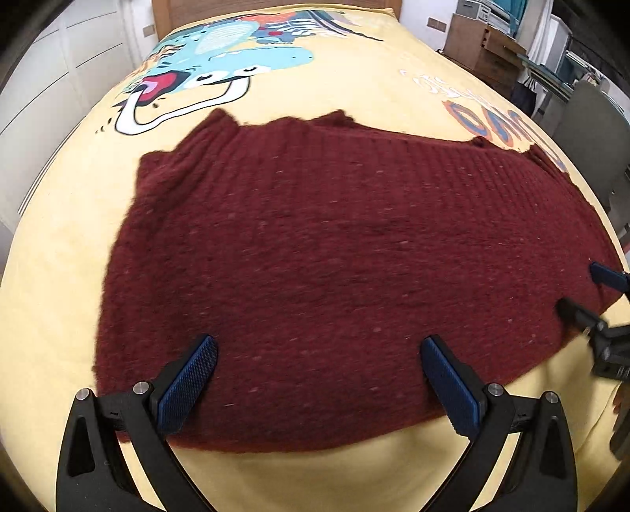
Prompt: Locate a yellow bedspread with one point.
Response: 354,94

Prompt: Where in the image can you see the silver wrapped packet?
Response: Silver wrapped packet not found.

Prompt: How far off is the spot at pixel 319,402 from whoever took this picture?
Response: About 9.6 cm.

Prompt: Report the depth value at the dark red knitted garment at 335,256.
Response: About 12.5 cm.

